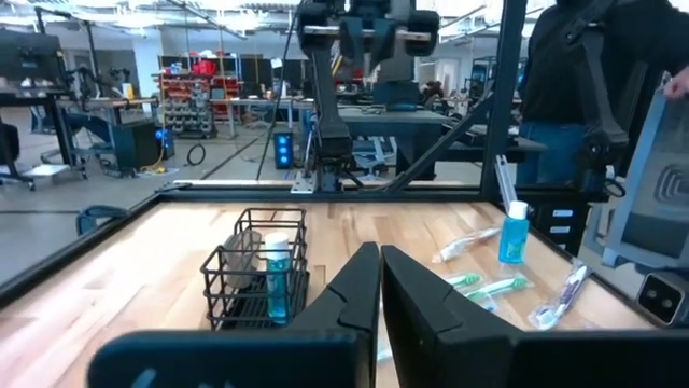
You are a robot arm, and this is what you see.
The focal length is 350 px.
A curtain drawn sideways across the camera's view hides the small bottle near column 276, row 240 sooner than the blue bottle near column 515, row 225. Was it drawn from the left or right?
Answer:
left
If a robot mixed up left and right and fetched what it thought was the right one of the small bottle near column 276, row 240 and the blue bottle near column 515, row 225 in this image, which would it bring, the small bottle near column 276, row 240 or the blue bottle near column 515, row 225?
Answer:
the small bottle
